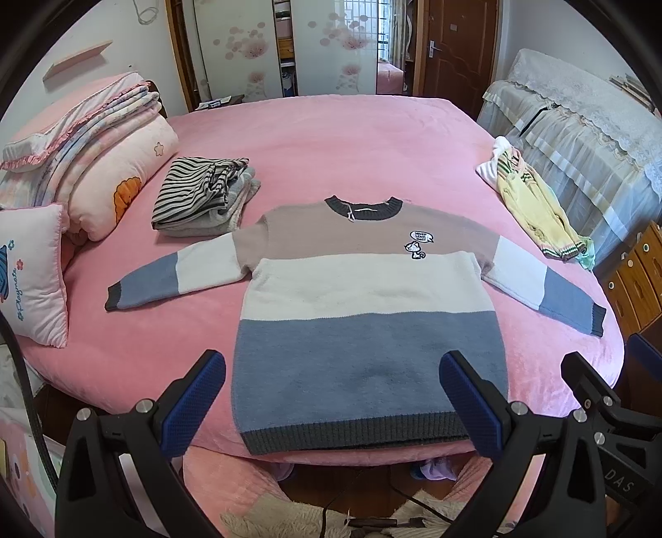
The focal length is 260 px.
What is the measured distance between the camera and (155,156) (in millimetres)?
737

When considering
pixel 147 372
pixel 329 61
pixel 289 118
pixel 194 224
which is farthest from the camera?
pixel 329 61

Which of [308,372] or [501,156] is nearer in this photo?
[308,372]

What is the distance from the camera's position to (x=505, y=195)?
569 mm

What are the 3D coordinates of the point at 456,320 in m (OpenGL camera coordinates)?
(0.214, -0.067, -0.387)

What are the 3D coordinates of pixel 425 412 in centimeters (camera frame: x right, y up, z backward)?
(13.6, -18.7, -30.8)

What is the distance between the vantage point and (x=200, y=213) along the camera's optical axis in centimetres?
48.9

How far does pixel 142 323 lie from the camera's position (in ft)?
1.339

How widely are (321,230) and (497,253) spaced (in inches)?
15.45

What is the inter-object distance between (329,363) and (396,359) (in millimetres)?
100

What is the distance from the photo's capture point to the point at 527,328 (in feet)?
1.217

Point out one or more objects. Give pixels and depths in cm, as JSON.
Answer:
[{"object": "small striped sweater", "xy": [364, 298], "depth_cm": 42.5}, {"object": "pink bed", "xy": [331, 145], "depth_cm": 79.1}, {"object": "crumpled yellow garment", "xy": [534, 203], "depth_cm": 55.0}]

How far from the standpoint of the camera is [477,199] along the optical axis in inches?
23.32

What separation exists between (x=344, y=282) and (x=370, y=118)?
921 mm

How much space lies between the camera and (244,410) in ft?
1.061

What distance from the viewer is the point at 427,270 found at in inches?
17.74

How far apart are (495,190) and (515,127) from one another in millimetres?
1132

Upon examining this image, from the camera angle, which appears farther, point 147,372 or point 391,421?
point 147,372
